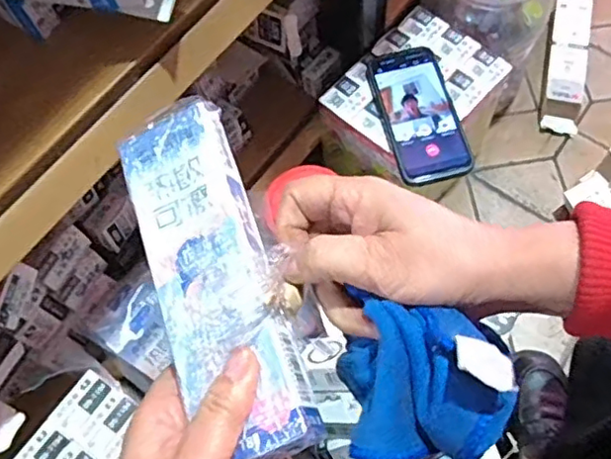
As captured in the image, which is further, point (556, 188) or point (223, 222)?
point (556, 188)

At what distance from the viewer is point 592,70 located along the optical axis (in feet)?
2.902

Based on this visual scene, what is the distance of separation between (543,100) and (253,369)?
2.360ft

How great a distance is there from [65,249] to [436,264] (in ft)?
1.269

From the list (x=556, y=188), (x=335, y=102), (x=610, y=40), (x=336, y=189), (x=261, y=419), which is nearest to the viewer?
(x=261, y=419)

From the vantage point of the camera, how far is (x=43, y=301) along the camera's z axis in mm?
586

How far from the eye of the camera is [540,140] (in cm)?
85.4

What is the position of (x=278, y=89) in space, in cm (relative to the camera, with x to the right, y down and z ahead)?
(-3.4, -17.9, 80.5)

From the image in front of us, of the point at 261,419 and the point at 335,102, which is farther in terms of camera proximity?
the point at 335,102

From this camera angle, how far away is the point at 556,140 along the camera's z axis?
0.851 m

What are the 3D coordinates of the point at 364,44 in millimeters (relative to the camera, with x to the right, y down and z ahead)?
(66, -207, 700)

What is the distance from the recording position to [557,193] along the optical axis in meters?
0.814

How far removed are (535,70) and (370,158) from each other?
1.176 ft

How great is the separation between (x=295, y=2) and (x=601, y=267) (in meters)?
0.486

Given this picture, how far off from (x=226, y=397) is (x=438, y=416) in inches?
3.80

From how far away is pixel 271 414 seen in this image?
0.925ft

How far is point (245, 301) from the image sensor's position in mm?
304

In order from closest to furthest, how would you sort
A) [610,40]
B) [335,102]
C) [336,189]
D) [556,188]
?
1. [336,189]
2. [335,102]
3. [556,188]
4. [610,40]

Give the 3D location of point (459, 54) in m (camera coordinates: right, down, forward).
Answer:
(0.176, -0.200, 0.707)

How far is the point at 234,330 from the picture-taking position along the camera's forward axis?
299mm

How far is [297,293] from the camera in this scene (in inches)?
12.35

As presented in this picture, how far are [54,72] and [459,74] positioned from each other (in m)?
0.417
